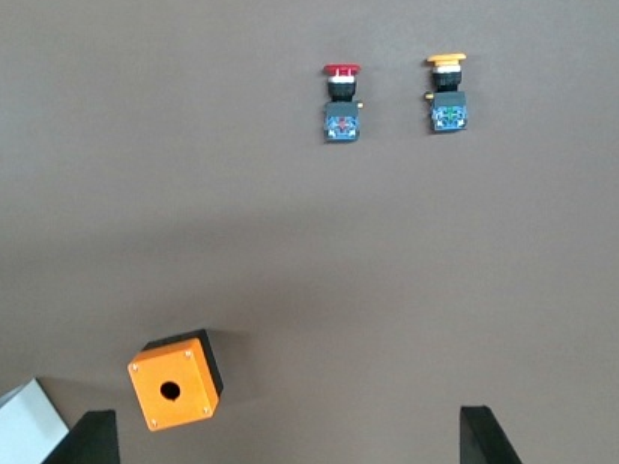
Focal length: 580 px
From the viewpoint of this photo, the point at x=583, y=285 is 63.4 centimeters away.
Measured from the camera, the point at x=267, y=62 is 60.7 centimeters away.
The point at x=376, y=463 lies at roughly 69.0 centimeters from the camera.
